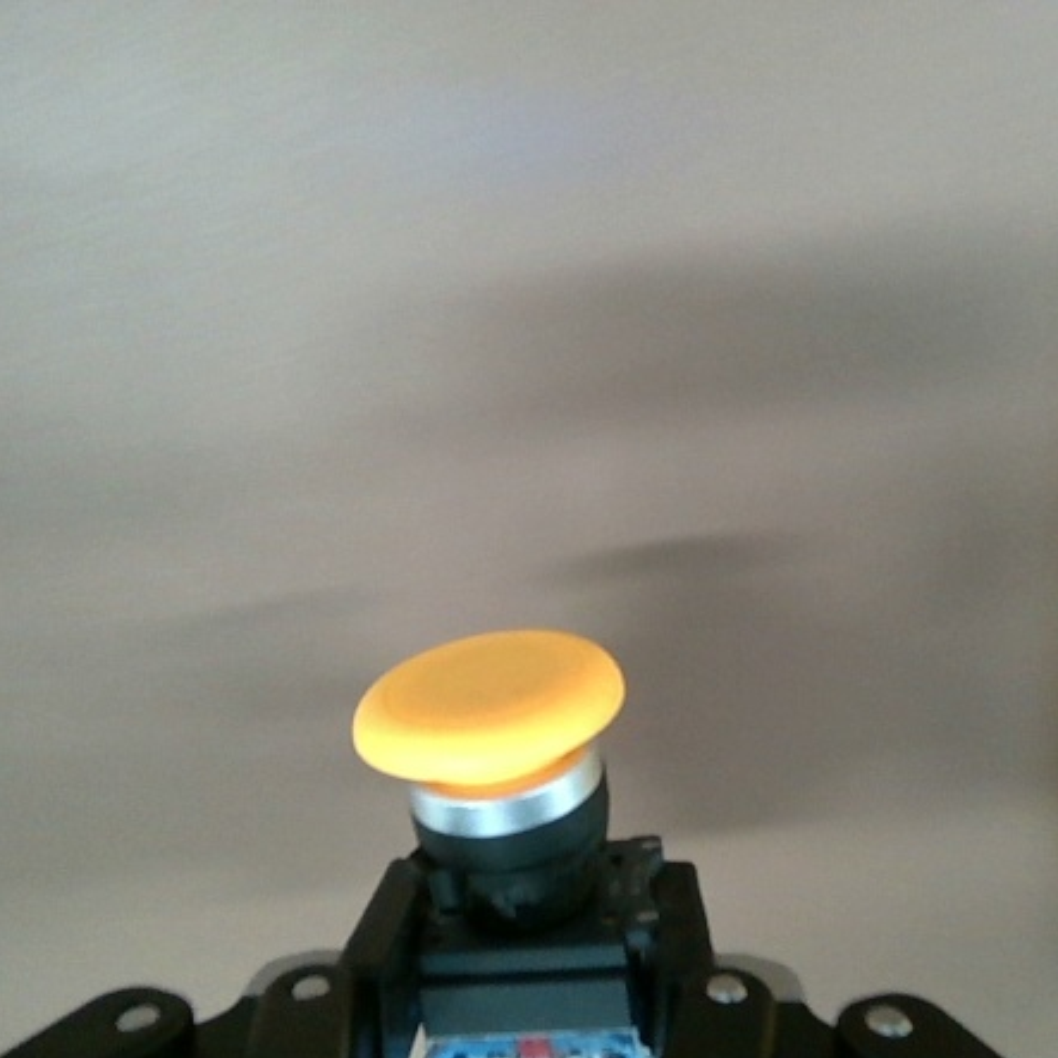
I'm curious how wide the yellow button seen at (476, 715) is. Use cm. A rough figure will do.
4cm.
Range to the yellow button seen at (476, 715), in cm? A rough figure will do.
12cm.
